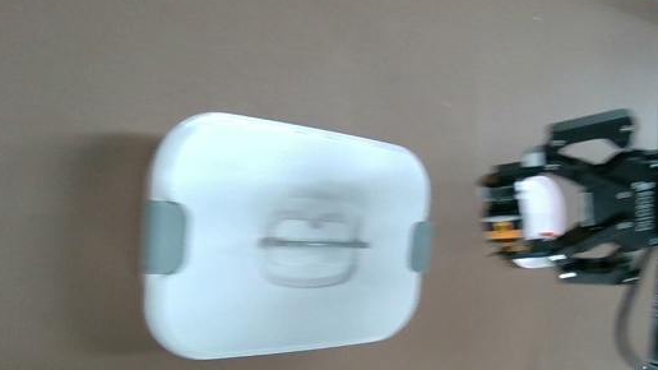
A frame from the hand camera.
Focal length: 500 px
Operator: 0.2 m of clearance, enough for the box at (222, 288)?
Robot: no
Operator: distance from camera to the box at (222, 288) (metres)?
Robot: 0.480 m
